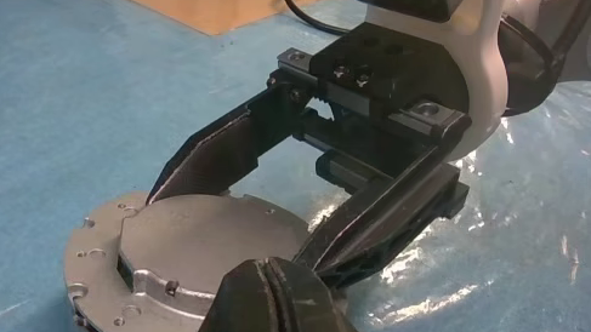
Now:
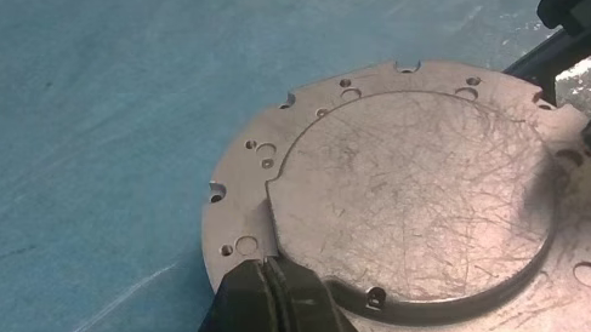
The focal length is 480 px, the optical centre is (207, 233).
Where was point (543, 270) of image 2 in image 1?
hidden
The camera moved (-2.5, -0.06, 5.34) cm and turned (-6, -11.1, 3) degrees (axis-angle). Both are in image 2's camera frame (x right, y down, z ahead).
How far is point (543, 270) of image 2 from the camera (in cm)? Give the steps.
In image 1: hidden, so can't triangulate
Depth ~ 9.7 cm
